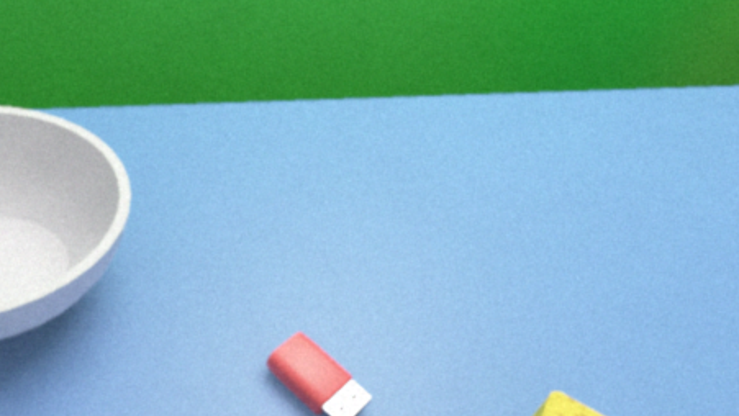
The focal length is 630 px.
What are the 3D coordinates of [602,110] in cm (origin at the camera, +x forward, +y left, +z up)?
(38.8, -14.5, 6.1)

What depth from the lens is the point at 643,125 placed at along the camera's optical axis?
38.7 centimetres

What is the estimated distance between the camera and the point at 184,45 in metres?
0.591

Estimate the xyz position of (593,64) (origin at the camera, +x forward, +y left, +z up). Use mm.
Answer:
(814, -293, 186)

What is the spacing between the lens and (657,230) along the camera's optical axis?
31.4 centimetres

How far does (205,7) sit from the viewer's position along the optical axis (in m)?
0.573

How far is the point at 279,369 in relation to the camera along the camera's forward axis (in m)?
0.204

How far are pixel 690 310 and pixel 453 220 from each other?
0.373 feet

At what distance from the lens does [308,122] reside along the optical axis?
0.314m

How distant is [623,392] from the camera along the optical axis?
23.6cm

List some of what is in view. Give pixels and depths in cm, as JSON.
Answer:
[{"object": "plug", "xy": [317, 380], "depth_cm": 20.2}]

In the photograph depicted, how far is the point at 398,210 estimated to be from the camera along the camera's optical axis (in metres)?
0.282
